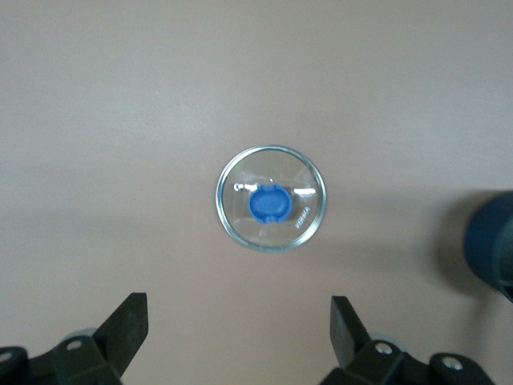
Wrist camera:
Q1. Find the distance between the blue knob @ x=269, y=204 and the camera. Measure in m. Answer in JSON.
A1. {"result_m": 0.446}

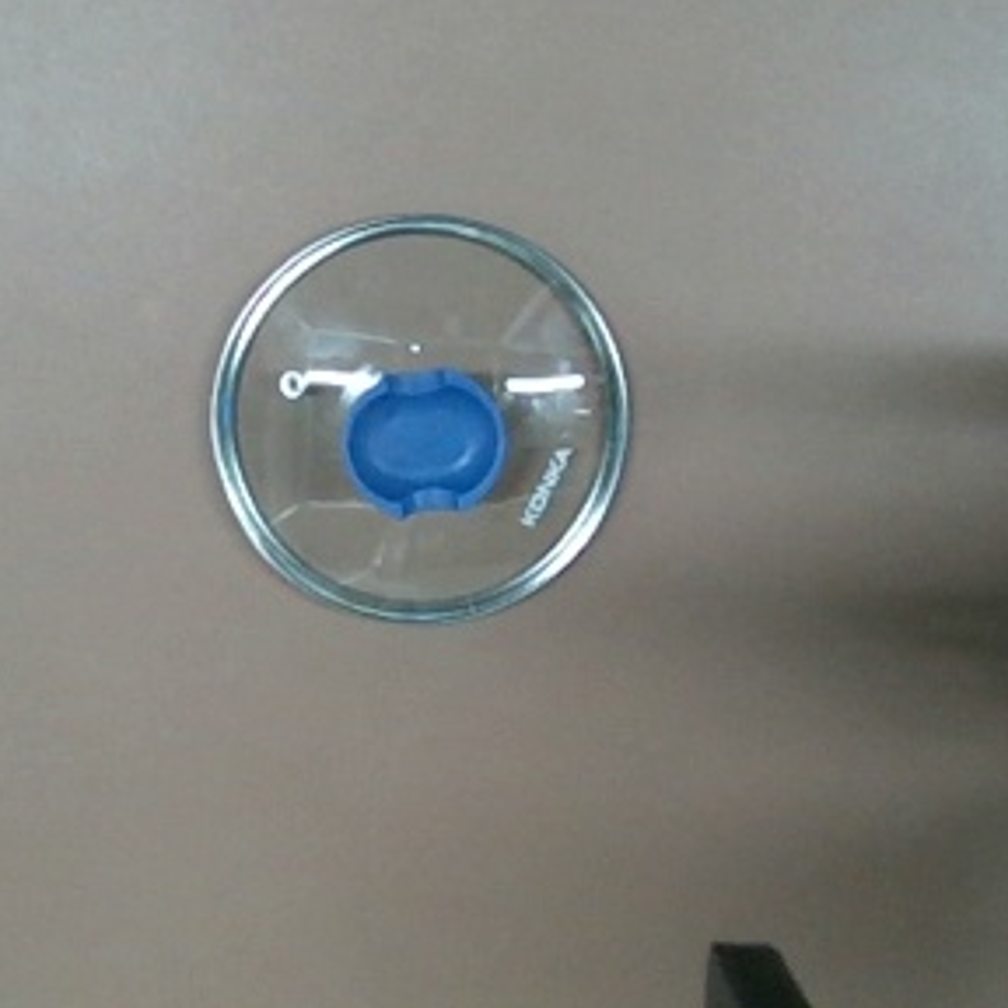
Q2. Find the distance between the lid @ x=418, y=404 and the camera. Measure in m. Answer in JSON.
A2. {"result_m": 0.519}

